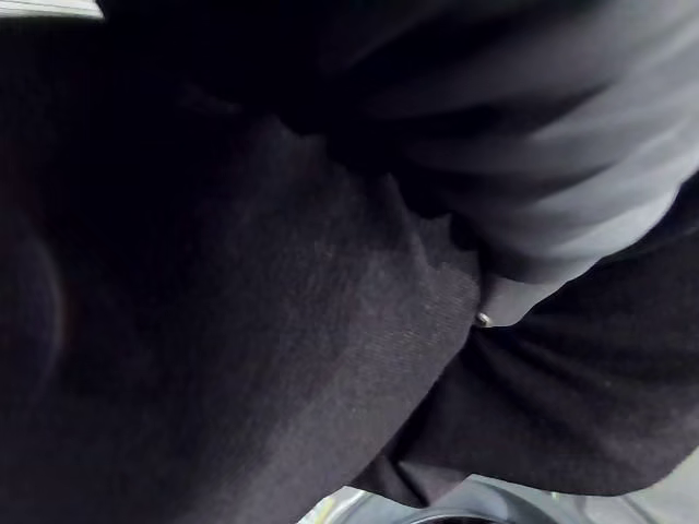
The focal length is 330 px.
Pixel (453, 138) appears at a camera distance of 8 centimetres.
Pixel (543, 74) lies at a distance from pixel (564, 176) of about 3 centimetres.
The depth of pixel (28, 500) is 7 centimetres.
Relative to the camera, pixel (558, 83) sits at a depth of 6 centimetres.
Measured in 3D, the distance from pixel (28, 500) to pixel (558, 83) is 14 centimetres.
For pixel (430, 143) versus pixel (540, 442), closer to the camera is pixel (430, 143).
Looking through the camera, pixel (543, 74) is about 6 centimetres away.
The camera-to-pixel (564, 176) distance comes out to 8 centimetres.
